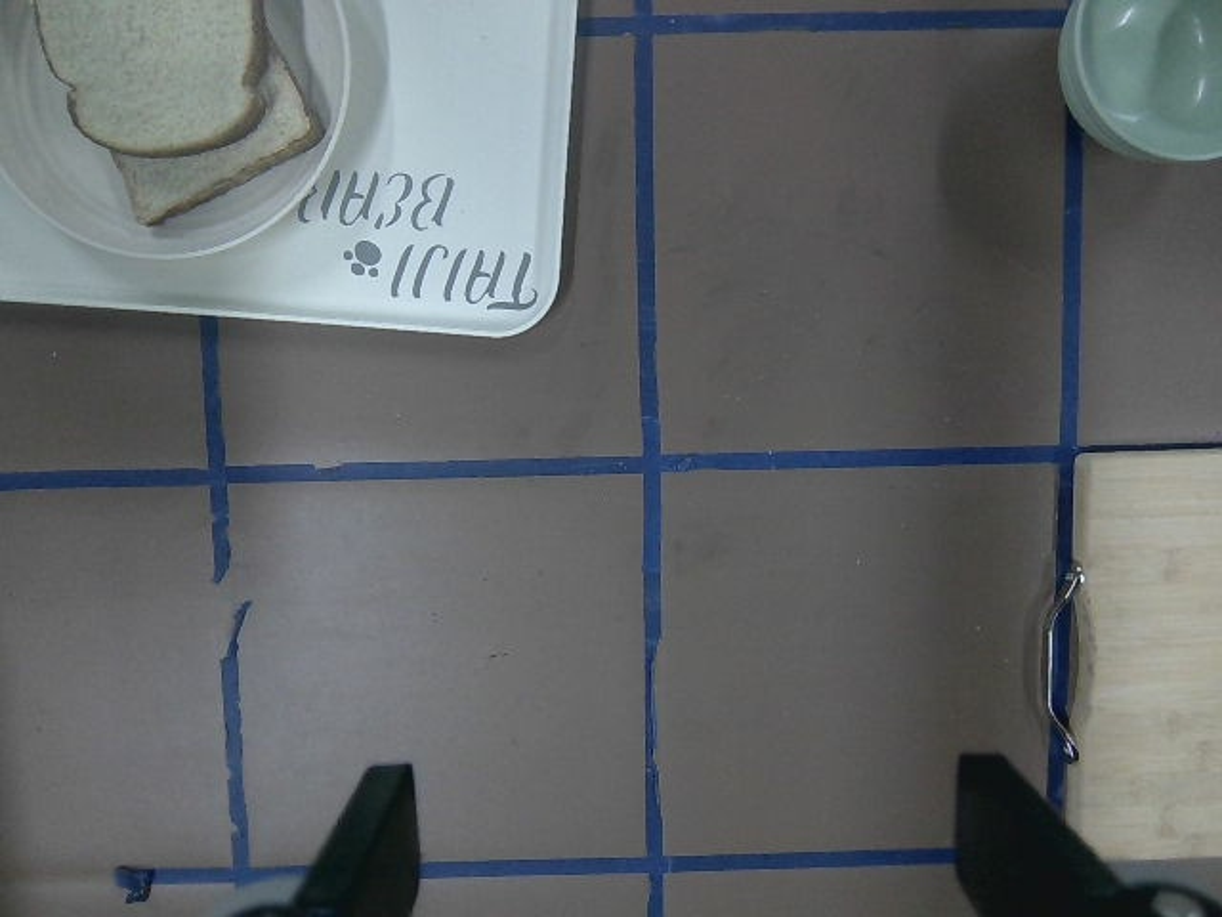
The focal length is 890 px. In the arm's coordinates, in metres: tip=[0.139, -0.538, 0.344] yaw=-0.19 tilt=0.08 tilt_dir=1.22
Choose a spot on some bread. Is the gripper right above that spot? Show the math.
Bread: pixel (134, 62)
Where the gripper would land: (631, 539)
Offset right in the image ≈ -0.240 m
Offset up in the image ≈ 0.249 m
Image right, in the arm's axes = (cos(yaw), sin(yaw)) = (cos(-0.19), sin(-0.19)) = (0.982, -0.189)
Image up, in the arm's axes = (-sin(yaw), cos(yaw)) = (0.189, 0.982)
Move = offset right × image right + offset up × image up = -0.240 × (0.982, -0.189) + 0.249 × (0.189, 0.982) = (-0.189, 0.290) m
New position = tip + move = (0.139, -0.538) + (-0.189, 0.290) = (-0.050, -0.248) m
Length of the move = √((-0.189)² + 0.290²) = 0.346 m
Lined up (within 0.02 m)? 0.346 ≥ 0.02, so no
